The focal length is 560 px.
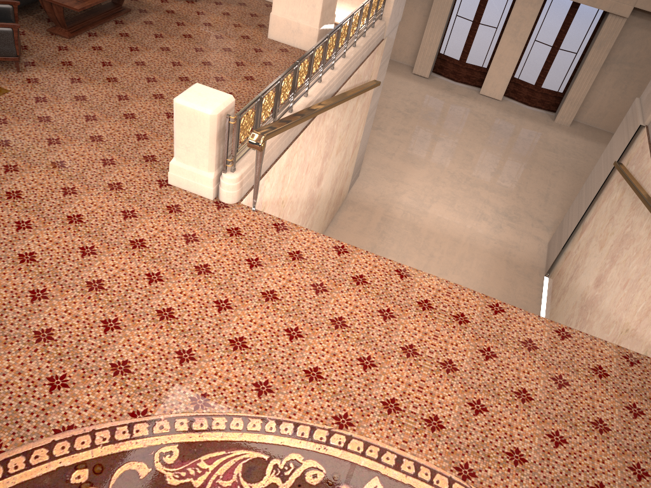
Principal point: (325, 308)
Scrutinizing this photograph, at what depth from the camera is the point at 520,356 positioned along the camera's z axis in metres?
4.32

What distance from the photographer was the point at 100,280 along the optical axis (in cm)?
407

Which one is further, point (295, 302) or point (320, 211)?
point (320, 211)

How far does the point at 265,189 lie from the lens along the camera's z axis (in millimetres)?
5564

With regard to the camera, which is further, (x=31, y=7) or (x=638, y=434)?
(x=31, y=7)

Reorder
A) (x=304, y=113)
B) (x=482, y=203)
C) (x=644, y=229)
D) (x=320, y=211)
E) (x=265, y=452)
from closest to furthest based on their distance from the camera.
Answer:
(x=265, y=452)
(x=304, y=113)
(x=644, y=229)
(x=320, y=211)
(x=482, y=203)

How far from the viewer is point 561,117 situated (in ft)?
48.2

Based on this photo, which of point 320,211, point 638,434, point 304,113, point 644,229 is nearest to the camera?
point 638,434

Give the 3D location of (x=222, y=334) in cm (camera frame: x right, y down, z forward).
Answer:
(-72, 18, 393)

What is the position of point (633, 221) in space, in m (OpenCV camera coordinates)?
(3.84, -1.08, 6.98)

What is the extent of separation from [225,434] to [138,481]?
56 centimetres

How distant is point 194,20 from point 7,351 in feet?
19.3

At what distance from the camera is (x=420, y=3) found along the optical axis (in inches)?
576

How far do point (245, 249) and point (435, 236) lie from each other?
20.9ft

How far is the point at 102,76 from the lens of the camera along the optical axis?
6.12m

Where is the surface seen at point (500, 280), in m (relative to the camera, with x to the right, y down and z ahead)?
(3.04, -0.48, 9.75)

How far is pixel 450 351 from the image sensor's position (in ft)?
13.8

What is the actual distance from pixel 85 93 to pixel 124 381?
12.3 feet

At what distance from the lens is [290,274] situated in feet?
14.7

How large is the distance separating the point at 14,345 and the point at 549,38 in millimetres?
14681

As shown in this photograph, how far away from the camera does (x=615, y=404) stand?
415 cm

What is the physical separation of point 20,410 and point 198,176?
246cm

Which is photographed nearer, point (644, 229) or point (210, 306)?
point (210, 306)
